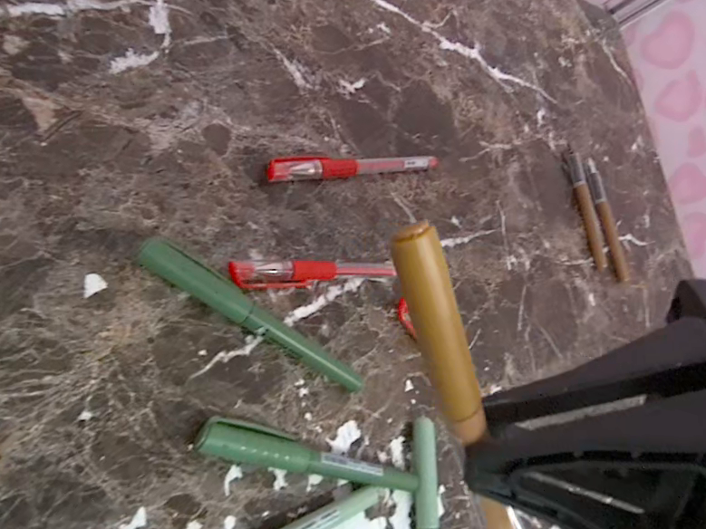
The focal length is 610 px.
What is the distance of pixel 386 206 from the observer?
0.406 m

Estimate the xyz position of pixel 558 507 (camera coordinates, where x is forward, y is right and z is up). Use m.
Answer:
(0.174, 0.061, -0.067)

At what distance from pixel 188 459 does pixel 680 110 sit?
2.632 ft

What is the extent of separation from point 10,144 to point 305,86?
17.6 centimetres

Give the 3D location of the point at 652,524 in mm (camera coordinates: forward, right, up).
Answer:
(176, 90, -73)

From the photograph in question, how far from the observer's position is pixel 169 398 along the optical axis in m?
0.277

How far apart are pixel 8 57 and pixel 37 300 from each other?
101 millimetres

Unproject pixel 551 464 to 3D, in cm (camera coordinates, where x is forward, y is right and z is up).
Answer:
(16.8, 5.6, -5.3)

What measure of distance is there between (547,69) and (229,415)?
491 mm

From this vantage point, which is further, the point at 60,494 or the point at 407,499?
the point at 407,499

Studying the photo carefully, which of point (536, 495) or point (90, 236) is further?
point (90, 236)

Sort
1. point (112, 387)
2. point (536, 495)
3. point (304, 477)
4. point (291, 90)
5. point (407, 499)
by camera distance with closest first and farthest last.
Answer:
point (536, 495) → point (112, 387) → point (304, 477) → point (407, 499) → point (291, 90)

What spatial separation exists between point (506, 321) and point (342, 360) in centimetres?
16.8

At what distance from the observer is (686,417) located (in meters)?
0.156

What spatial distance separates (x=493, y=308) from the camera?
45.3 cm

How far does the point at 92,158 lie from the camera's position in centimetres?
28.5

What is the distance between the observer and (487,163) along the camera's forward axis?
19.76 inches

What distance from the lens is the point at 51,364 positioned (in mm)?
250

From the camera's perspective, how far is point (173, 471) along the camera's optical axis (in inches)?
10.59

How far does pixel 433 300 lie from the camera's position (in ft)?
0.503

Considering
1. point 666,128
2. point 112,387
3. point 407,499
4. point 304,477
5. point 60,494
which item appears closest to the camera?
point 60,494

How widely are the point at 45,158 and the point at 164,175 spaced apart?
0.173 feet

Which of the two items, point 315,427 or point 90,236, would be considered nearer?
point 90,236
